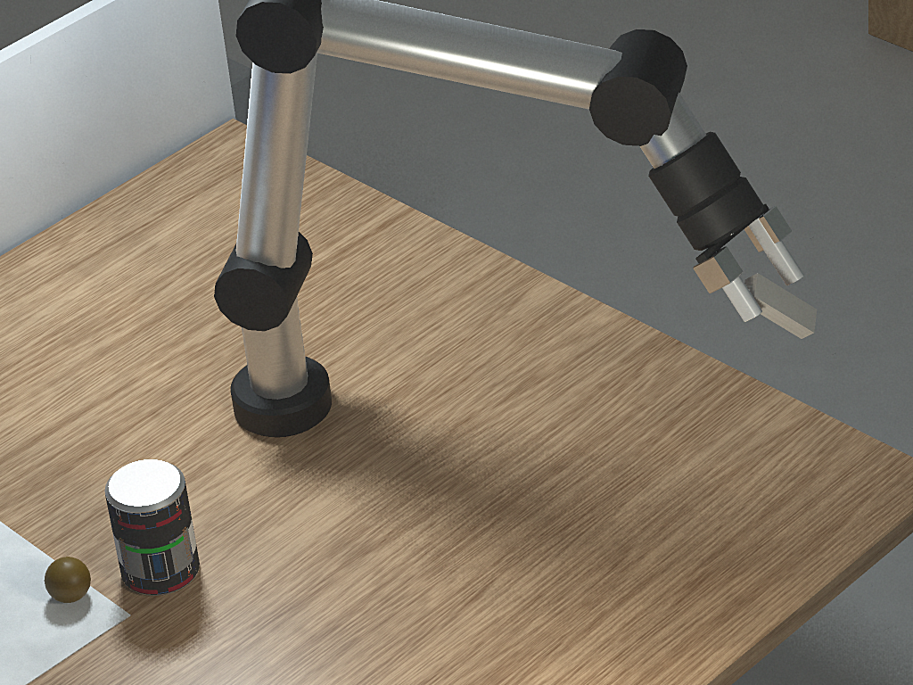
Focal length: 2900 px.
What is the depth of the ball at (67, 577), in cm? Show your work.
True size: about 4.2 cm
Edge pixels: (67, 557), (67, 602)
Apparent size = 602 - 557 = 45 px
Depth = focal length * true size / apparent size = 2900 * 4.2 / 45 = 270.7 cm
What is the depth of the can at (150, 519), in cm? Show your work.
True size: about 12.7 cm
Edge pixels: (139, 460), (166, 594)
Apparent size = sqrt((166 - 139)^2 + (594 - 460)^2) = 137 px
Depth = focal length * true size / apparent size = 2900 * 12.7 / 137 = 268.8 cm
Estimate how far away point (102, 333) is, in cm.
303.2
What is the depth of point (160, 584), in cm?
268.5
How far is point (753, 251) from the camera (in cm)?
424.2
